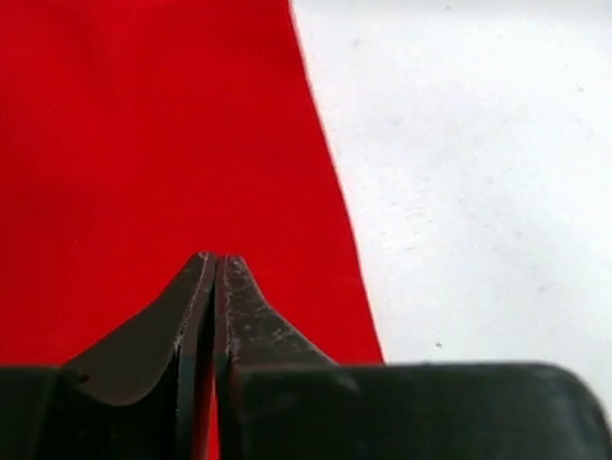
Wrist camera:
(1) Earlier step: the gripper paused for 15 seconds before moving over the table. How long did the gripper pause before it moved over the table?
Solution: 15 seconds
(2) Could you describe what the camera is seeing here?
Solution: A bright red, fabric-like sheet covers the left part of a white surface with small dark specks. Dark gripper fingers reach in from the bottom of the view, with their tips close together over the red material.
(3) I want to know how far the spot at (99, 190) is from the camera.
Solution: About 244 millimeters.
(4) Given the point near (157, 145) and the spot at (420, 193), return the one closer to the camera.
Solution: The point near (157, 145).
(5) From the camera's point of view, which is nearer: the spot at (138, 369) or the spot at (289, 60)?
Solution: The spot at (138, 369).
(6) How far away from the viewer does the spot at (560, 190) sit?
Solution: About 420 millimeters.
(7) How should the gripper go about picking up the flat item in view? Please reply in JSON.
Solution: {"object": "red fabric-like sheet", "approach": "pinch near the straight edge", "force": "gentle", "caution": "lift slowly so it does not slip or bunch up"}
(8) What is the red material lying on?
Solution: A white, speckled surface
